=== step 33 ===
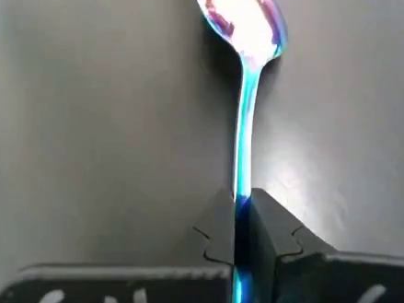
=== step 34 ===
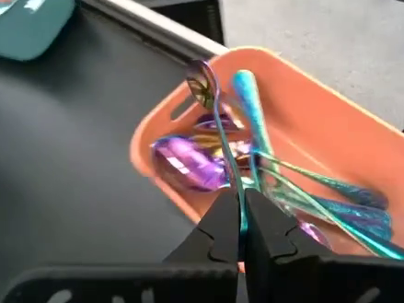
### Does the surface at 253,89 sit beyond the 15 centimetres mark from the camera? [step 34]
yep

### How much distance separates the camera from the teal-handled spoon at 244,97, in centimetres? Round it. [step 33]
12

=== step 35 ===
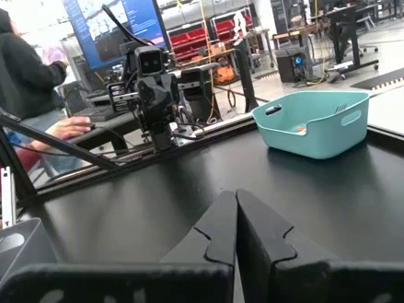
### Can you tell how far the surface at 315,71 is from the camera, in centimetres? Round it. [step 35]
444

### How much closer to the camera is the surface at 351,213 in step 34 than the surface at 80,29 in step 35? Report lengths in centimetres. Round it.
144

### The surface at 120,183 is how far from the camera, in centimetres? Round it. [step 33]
12

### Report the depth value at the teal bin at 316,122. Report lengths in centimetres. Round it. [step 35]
48

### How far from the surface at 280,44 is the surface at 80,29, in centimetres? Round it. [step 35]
358

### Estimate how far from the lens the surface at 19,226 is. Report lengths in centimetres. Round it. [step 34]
31

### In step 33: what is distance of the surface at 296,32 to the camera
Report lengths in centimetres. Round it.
13

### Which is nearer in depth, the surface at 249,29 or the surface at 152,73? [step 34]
surface at 152,73

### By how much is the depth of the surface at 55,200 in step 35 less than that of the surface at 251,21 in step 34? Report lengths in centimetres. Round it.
83

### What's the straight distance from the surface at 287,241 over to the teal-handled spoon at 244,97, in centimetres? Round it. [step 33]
6

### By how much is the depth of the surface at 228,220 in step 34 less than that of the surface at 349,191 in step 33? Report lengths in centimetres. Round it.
3

